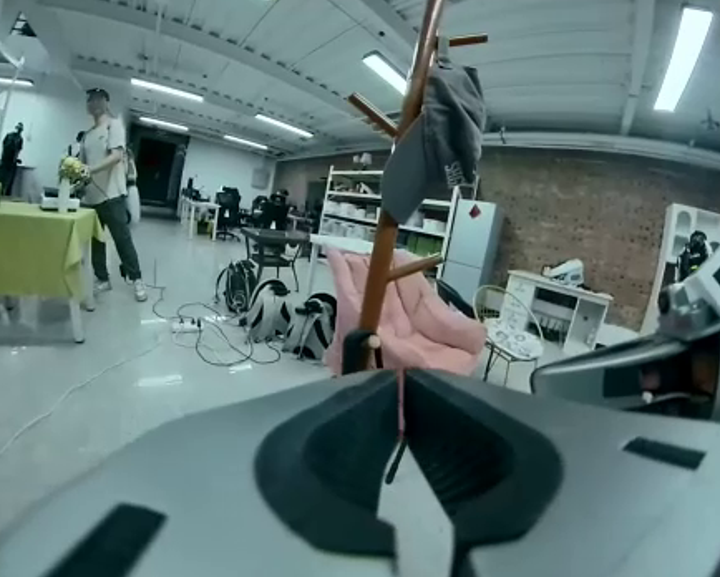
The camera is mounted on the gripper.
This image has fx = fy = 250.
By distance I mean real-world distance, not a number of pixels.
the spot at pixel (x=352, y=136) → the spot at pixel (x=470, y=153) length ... 4.9 meters
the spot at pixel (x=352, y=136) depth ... 4.3 meters
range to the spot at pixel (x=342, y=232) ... 4.2 meters
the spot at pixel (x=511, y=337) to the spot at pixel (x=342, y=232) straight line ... 3.4 meters
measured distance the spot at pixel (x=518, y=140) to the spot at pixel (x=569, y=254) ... 1.6 meters
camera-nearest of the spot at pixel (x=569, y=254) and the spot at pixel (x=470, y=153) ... the spot at pixel (x=470, y=153)
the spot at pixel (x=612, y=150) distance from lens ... 1.6 meters
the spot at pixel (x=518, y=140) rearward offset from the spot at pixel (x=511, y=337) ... 1.1 meters
